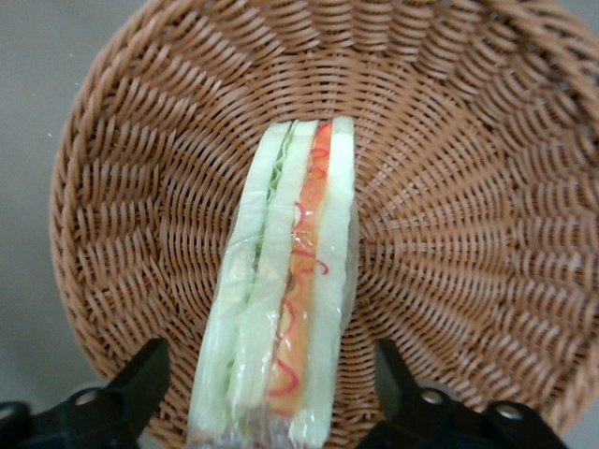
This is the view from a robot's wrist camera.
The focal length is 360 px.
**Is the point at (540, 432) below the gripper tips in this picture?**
Yes.

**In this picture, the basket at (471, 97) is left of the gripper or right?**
Right!

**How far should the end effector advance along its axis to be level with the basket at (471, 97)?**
Approx. 0.047 metres.

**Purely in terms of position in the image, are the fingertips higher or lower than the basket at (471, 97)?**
Lower.

